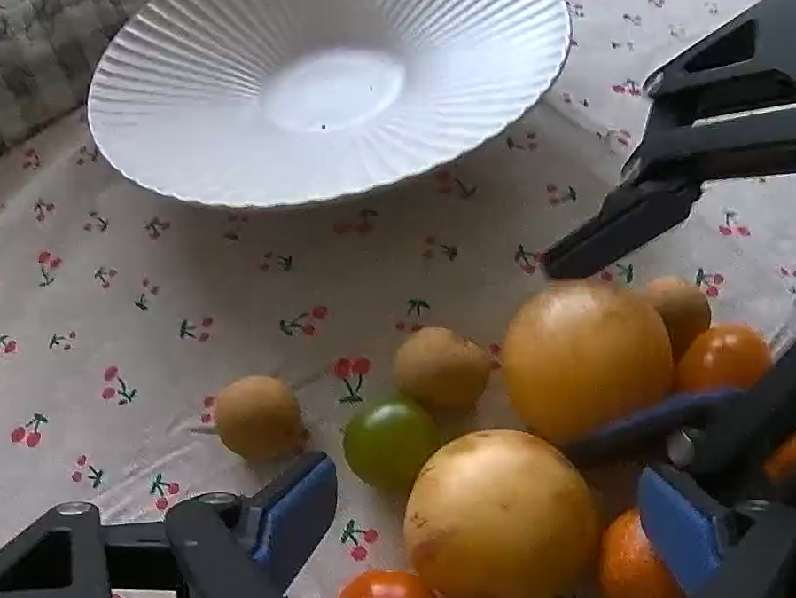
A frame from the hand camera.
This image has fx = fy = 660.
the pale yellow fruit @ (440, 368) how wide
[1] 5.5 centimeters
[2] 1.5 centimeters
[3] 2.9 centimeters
3
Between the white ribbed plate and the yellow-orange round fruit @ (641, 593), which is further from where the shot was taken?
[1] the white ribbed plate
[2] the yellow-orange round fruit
1
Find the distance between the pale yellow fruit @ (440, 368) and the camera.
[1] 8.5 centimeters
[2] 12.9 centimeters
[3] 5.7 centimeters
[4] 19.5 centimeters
4
